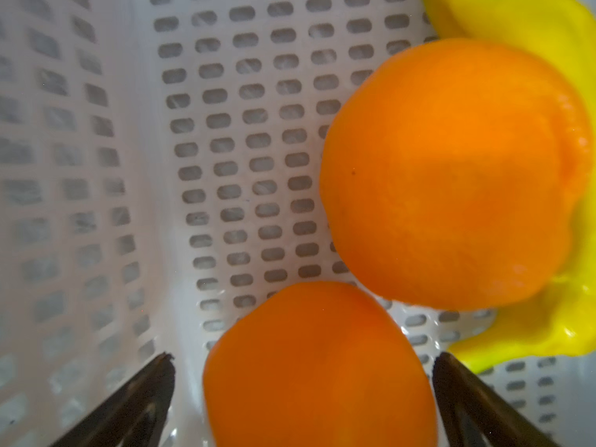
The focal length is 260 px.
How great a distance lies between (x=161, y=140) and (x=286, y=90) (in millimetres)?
56

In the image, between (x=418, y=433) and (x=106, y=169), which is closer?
(x=418, y=433)

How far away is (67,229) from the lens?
79 mm

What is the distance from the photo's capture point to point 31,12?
0.077 meters

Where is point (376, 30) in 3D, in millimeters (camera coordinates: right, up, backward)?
(33, 76, -109)

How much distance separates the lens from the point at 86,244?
84 millimetres

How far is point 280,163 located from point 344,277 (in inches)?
2.25

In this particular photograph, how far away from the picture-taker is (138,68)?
0.353 ft

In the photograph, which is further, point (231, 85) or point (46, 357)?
point (231, 85)

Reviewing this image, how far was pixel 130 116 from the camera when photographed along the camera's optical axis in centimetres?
10.5

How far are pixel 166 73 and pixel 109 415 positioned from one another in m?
0.113

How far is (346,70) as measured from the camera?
11.1 centimetres

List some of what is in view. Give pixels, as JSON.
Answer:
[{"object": "loose orange", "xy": [320, 387]}]

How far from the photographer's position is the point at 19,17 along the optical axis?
7.4cm

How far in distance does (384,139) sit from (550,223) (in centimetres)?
4.8

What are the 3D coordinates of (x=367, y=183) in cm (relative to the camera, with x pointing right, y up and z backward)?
(1.8, 1.0, -6.9)

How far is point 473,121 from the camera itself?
0.201 feet

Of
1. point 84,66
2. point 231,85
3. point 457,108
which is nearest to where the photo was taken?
point 457,108
